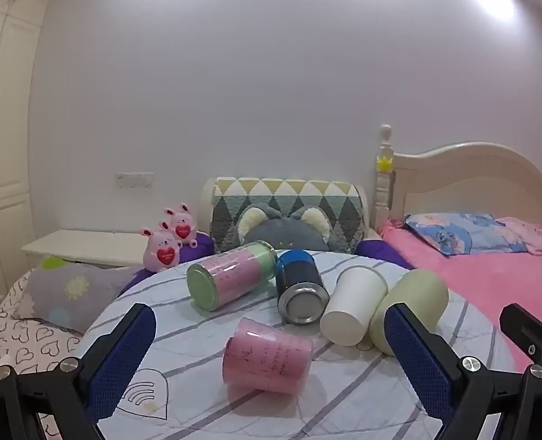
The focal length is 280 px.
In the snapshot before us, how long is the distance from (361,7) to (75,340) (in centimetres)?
197.8

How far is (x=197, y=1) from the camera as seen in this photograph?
108.1cm

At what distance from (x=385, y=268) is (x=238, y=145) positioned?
991 mm

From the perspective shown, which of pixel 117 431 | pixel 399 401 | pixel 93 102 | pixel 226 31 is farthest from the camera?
pixel 93 102

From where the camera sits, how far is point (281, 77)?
47.21 inches

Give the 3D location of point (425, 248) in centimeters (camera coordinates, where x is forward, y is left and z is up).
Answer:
(103.1, -64.8, -11.7)

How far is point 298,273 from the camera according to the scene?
34.5 cm

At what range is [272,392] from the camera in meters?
0.216

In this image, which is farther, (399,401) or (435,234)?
(435,234)

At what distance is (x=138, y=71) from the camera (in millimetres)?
1189

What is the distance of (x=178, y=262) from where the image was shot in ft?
2.725

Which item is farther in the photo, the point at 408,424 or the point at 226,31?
the point at 226,31

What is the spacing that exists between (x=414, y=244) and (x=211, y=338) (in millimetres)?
1043

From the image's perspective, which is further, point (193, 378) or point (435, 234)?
point (435, 234)

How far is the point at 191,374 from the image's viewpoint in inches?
9.09

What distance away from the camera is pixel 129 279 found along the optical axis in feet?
3.036

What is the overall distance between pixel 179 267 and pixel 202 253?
0.528 metres

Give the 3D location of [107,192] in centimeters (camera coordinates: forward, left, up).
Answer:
(136.8, 92.1, 16.0)

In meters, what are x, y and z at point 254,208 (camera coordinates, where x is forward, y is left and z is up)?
(1.116, 0.066, 0.046)

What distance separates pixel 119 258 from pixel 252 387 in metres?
1.095

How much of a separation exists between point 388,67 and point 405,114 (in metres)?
0.259

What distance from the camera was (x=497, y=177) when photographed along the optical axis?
127.0cm

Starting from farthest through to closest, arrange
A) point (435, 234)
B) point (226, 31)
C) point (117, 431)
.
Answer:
point (226, 31)
point (435, 234)
point (117, 431)
